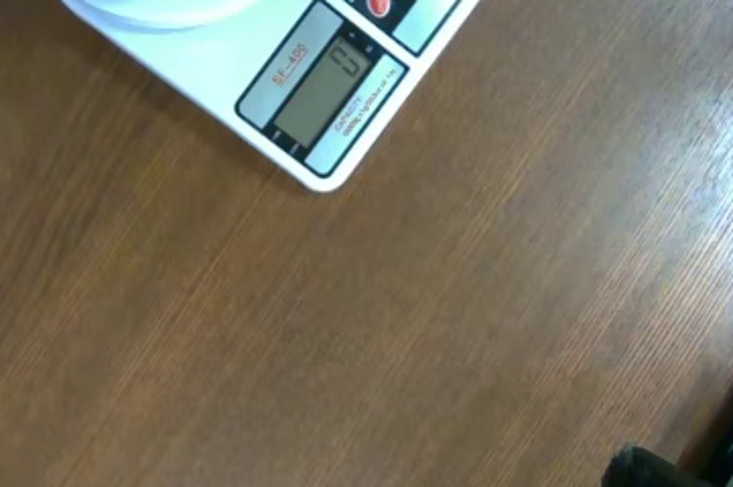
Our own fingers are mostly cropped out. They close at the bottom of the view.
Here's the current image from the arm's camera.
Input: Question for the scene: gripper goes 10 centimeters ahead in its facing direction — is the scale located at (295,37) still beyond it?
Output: Yes
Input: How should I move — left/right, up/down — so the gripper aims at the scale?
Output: Left 0.4 centimeters, up 2.3 centimeters
